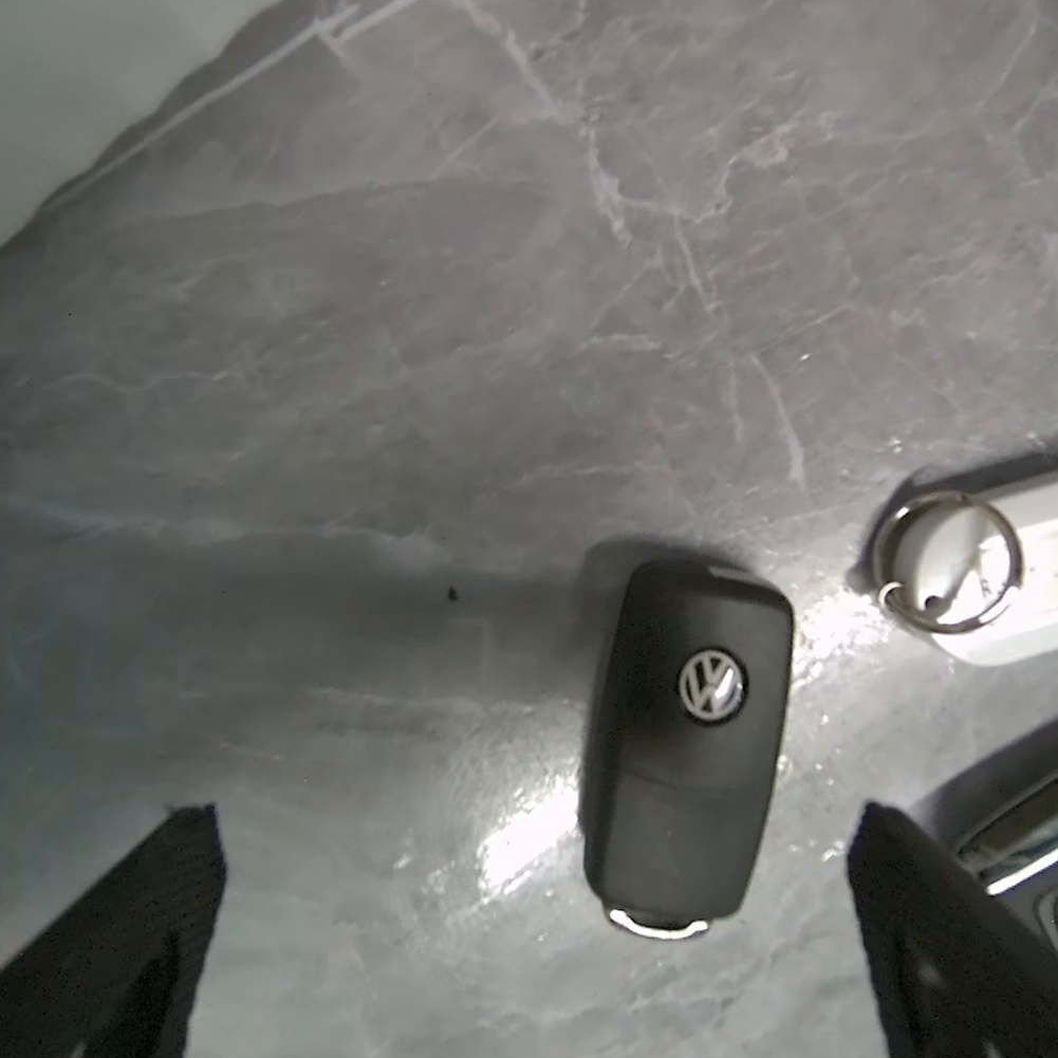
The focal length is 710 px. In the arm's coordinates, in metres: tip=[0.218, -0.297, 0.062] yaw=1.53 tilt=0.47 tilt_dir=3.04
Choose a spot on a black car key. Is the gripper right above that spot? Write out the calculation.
Black car key: at (682, 736)
Spot straight below the gripper: (545, 700)
Gap right in the picture ~ 0.025 m
Gap up in the picture ~ -0.001 m
Picture right, in the arm's axes = (cos(yaw), sin(yaw)) = (cos(1.53), sin(1.53)) = (0.041, 0.999)
Picture up, in the arm's axes = (-sin(yaw), cos(yaw)) = (-0.999, 0.041)
Move = gap right * picture right + gap up * picture up = 0.025 * (0.041, 0.999) + (-0.001) * (-0.999, 0.041) = (0.002, 0.025) m
Goal = tip + move = (0.218, -0.297) + (0.002, 0.025) = (0.220, -0.272) m
Distance to move = sqrt(0.002**2 + 0.025**2) = 0.025 m
Lined up (within 0.02 m)? 0.025 >= 0.02, so no
